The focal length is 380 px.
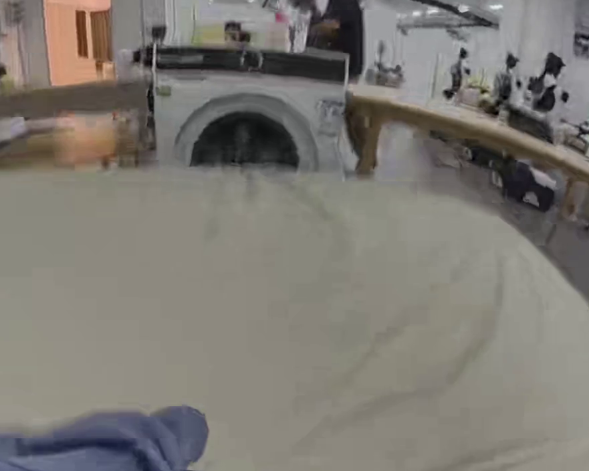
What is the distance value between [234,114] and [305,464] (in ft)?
3.538

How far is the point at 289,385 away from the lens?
0.310m

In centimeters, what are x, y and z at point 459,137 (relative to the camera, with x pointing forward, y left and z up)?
(122.9, -56.9, 33.6)

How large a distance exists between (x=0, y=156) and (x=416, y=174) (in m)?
3.570

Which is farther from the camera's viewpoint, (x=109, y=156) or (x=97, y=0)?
(x=97, y=0)

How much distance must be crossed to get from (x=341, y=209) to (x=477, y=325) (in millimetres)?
318

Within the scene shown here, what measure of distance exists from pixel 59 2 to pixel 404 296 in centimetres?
704.4

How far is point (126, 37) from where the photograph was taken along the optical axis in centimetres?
506.3

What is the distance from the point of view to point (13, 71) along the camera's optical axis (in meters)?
4.457

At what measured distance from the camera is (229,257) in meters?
0.475

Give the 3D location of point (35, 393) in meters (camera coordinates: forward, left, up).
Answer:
(0.234, 0.203, -0.125)

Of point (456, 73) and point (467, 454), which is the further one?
point (456, 73)

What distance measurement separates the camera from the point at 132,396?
0.260m

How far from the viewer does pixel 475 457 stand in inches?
11.01

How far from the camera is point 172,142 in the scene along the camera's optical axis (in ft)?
3.824

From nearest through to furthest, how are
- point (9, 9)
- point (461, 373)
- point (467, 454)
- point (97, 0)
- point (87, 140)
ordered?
point (467, 454), point (461, 373), point (87, 140), point (9, 9), point (97, 0)

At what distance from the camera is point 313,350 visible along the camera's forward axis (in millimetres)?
354

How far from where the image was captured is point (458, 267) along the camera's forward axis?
58.7 cm

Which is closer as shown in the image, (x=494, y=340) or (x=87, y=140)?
(x=494, y=340)

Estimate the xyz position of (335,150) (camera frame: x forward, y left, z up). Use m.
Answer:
(1.243, -0.141, 0.272)

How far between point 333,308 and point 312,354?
8.0 centimetres

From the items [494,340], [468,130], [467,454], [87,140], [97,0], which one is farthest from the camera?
[97,0]

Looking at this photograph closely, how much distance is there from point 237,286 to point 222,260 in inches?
2.15
